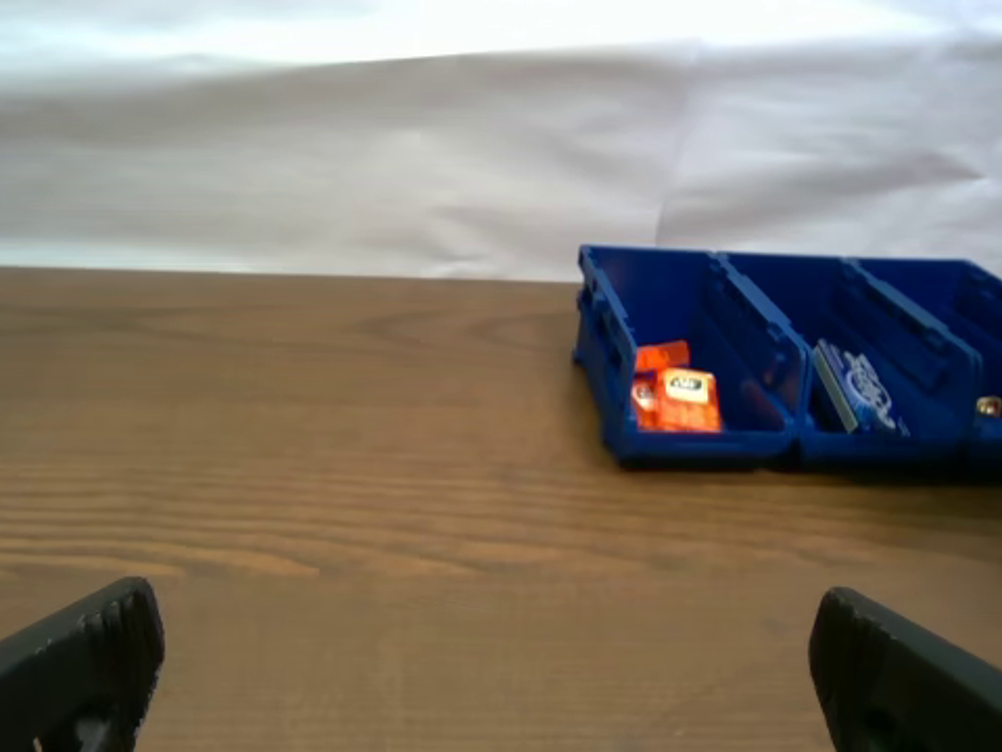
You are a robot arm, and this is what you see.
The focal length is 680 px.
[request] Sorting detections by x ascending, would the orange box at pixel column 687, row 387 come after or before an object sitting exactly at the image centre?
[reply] After
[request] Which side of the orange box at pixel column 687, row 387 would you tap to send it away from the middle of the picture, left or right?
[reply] Left
